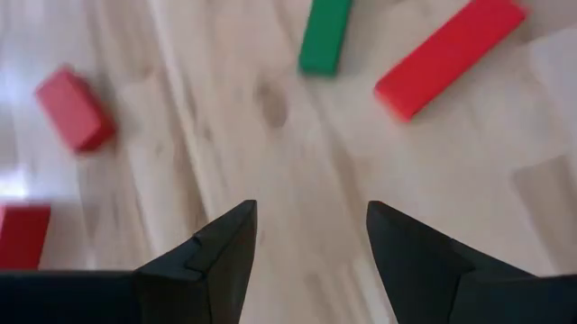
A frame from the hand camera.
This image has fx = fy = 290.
Input: If a push sent the red bar near (488, 19) sliding toward the green bar near (319, 55), which direction would it head from the camera's viewpoint, left or right?
Output: left
Input: To stop the red bar near (488, 19) from being pushed sideways into the green bar near (319, 55), which side of the red bar near (488, 19) should a stopper go on, left or right, as the camera sees it?
Output: left
